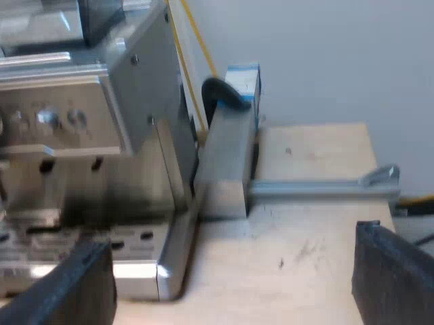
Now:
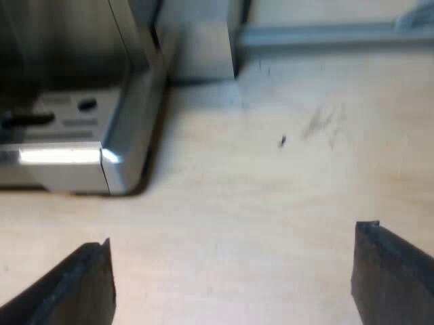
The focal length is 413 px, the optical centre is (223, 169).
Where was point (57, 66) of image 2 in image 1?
[124, 208]
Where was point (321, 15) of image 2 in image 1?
[308, 172]
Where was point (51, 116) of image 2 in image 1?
[122, 243]
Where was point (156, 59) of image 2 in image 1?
[192, 203]
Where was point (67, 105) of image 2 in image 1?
[132, 235]
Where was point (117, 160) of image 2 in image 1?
[167, 276]
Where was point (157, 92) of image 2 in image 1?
[192, 226]
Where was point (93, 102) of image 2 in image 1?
[151, 234]
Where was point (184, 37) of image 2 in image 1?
[212, 189]
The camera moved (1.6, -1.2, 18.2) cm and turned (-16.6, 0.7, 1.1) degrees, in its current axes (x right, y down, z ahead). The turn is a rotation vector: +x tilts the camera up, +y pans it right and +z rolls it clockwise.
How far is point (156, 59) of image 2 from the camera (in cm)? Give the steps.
Match in image 1: (192, 203)
Lens distortion: small
Corrected for the turn = (192, 203) rotated by (16.6, -0.7, -1.1) degrees = (186, 83)
Parallax in x = 186 − 156 = 30 px
Pixels from centre = 186 − 223 = -37 px
Depth = (focal length × move right − pixels from centre × move ahead) / parallax = (413 × 1.6 − (-37) × 18.2) / 30 = (660.8 − (-673.4)) / 30 = 1334.2 / 30 = 44.5 cm
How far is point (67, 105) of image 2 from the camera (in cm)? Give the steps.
Match in image 1: (132, 235)
Lens distortion: small
Corrected for the turn = (132, 235) rotated by (16.6, -0.7, -1.1) degrees = (127, 116)
Parallax in x = 127 − 67 = 60 px
Pixels from centre = 127 − 223 = -96 px
Depth = (focal length × move right − pixels from centre × move ahead) / parallax = (413 × 1.6 − (-96) × 18.2) / 60 = (660.8 − (-1747.2)) / 60 = 2408 / 60 = 40.1 cm
